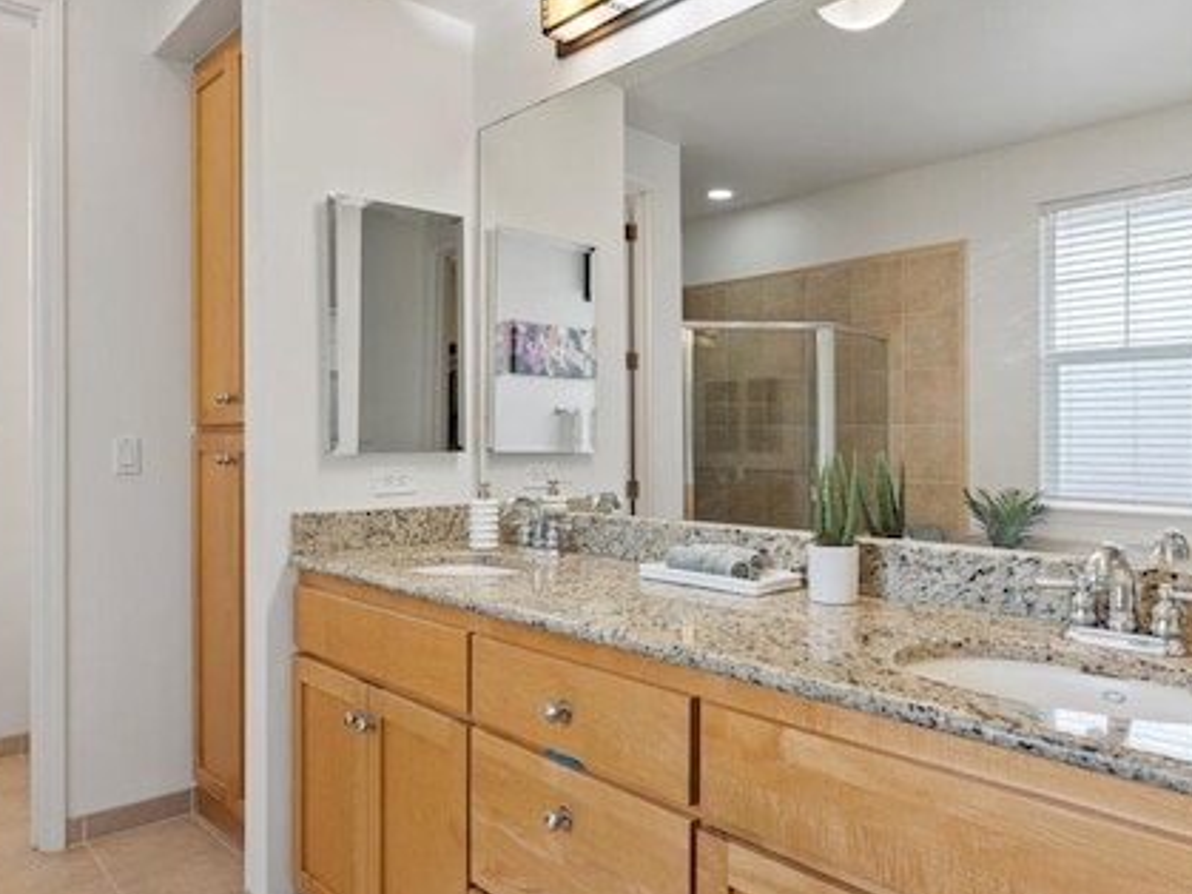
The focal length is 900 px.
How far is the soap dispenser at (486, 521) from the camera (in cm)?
231.6
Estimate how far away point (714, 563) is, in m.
1.665
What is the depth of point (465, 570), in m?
2.002
